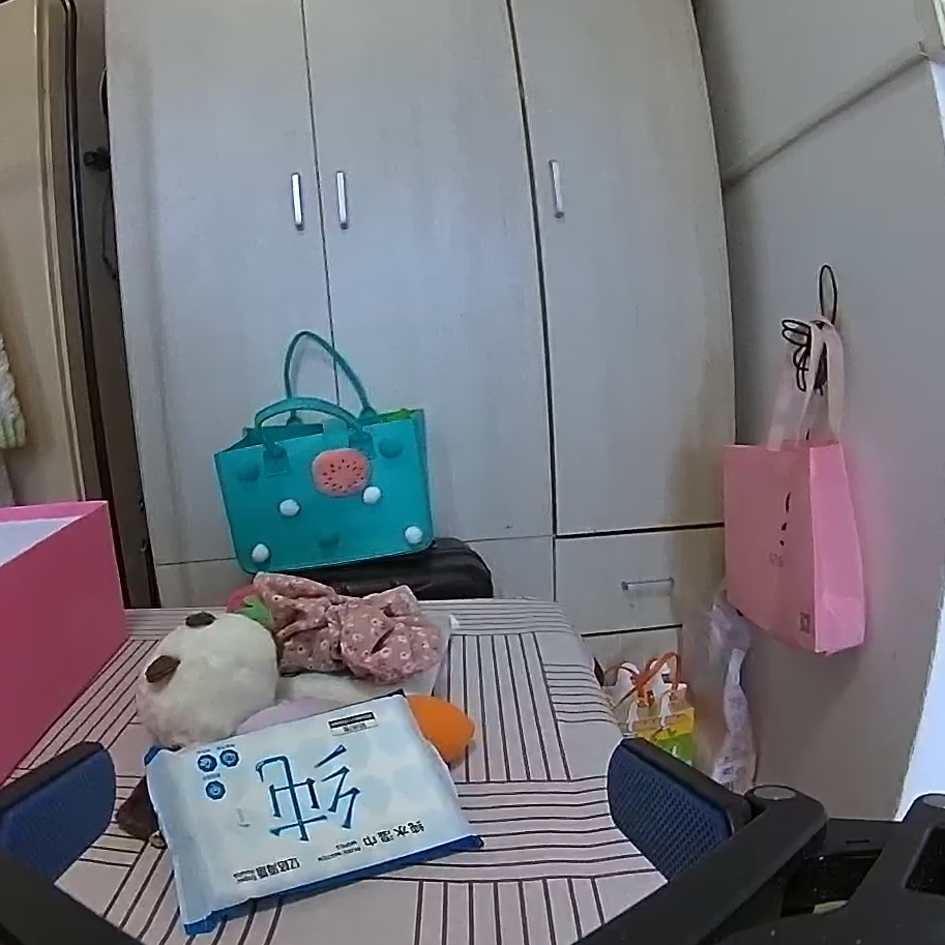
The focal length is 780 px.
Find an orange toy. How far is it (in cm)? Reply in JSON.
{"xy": [441, 728], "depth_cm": 37.5}
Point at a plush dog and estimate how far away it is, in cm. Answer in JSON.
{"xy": [213, 676], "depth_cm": 39.0}
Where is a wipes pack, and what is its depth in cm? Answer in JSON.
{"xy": [306, 805], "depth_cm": 31.3}
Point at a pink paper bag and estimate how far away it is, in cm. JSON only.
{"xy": [793, 547], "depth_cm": 90.8}
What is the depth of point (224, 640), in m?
0.400
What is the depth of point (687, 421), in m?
1.246
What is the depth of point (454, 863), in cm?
31.1
